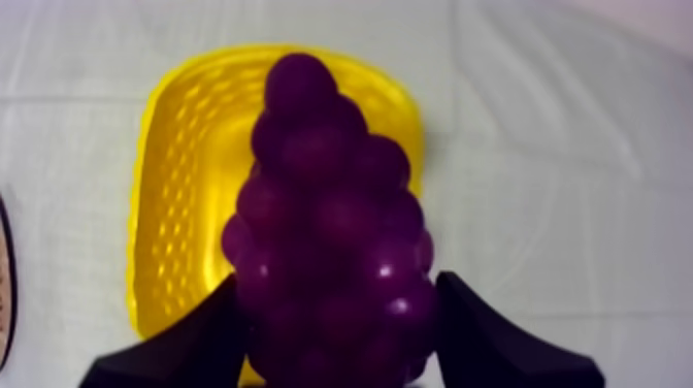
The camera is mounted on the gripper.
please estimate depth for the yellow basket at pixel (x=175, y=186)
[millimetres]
~260 millimetres
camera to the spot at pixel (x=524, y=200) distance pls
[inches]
~14.3 inches
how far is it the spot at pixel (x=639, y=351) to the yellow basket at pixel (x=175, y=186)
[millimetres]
~530 millimetres
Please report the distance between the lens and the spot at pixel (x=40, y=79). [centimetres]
~30.0 centimetres
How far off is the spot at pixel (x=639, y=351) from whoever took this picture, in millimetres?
~379 millimetres
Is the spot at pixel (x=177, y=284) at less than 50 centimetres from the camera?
yes
